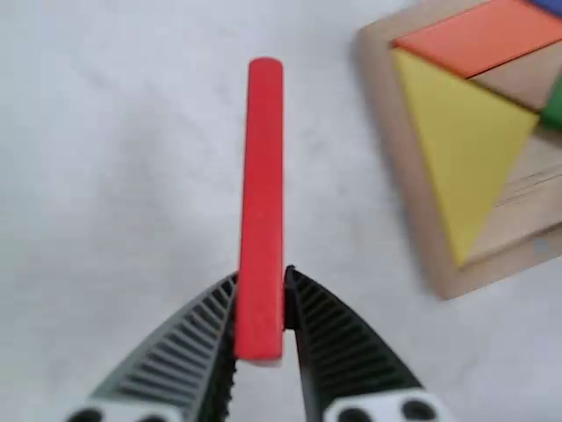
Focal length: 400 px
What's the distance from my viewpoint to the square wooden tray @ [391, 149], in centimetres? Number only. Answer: 16.4
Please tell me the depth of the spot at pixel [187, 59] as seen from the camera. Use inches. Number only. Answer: 6.4
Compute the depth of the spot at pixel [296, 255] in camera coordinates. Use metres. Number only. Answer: 0.171
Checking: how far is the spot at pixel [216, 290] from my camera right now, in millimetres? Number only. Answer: 110
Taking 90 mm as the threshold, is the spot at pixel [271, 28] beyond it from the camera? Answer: Yes.
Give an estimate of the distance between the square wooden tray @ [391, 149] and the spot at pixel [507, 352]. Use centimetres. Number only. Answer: 10.2
